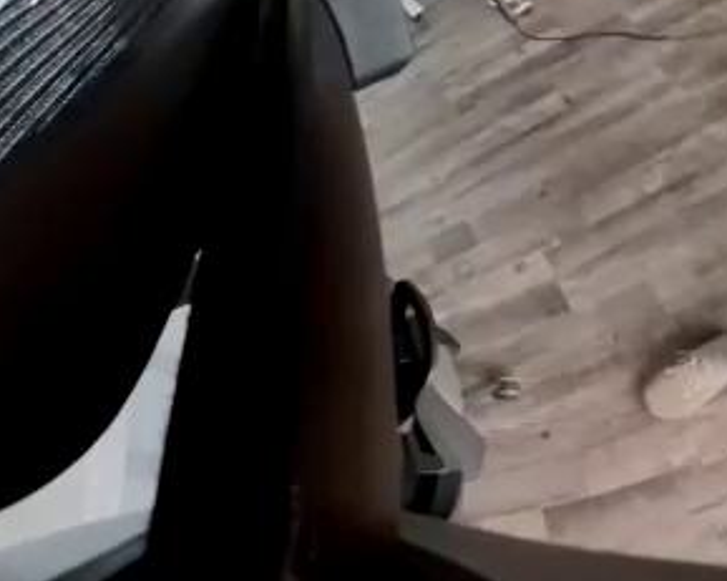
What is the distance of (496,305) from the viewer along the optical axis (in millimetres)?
1019

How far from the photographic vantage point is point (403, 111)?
4.924ft

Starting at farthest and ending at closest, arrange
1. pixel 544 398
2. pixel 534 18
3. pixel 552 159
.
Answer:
pixel 534 18
pixel 552 159
pixel 544 398

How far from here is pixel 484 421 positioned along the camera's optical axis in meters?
0.92

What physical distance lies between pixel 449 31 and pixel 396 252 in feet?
3.65

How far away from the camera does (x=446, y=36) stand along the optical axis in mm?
1566

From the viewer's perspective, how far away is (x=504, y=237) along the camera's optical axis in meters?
1.09

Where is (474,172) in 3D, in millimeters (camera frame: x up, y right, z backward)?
(374, 359, -1224)

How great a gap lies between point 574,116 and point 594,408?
0.84 meters

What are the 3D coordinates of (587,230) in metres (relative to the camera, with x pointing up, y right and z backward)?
(0.159, 0.585, -0.975)

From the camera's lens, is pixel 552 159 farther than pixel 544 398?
Yes

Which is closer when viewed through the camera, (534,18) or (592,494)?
(592,494)

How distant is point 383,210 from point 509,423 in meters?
0.80

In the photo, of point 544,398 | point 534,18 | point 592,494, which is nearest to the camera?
point 592,494

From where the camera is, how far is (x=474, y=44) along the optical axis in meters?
1.46

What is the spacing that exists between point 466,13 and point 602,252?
51.05 inches

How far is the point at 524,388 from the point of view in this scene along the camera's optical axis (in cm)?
90.1

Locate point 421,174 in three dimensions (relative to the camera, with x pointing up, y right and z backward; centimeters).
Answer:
(39.8, 20.6, -132.8)

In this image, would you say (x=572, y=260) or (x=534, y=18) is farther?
(x=534, y=18)

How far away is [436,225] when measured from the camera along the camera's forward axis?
121.5cm

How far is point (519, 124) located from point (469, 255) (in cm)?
48.5

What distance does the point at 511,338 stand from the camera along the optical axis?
0.97 meters

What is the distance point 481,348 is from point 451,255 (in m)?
0.30
